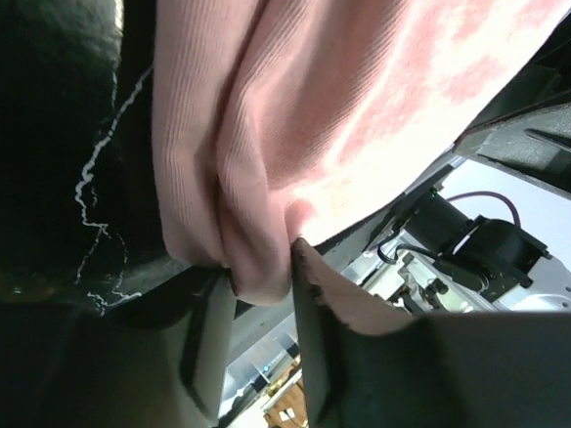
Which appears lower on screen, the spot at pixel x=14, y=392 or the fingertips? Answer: the spot at pixel x=14, y=392
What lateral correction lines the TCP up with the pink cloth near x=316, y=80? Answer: 14 millimeters right
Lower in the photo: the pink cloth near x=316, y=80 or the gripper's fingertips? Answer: the gripper's fingertips
